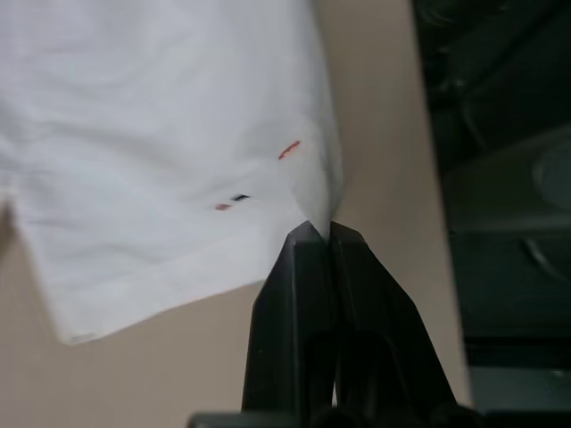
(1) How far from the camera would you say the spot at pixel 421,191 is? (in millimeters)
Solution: The distance from the camera to the spot at pixel 421,191 is 167 millimeters.
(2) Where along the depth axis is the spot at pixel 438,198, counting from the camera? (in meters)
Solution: Seen from the camera, the spot at pixel 438,198 lies at a depth of 0.17 meters.
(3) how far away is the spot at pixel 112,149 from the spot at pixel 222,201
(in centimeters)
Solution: The vector from the spot at pixel 222,201 to the spot at pixel 112,149 has a length of 7 centimeters.
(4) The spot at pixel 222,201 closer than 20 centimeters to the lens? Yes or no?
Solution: Yes
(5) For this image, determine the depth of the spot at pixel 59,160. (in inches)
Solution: The spot at pixel 59,160 appears at a camera distance of 8 inches.
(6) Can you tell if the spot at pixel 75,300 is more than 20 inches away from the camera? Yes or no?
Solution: No
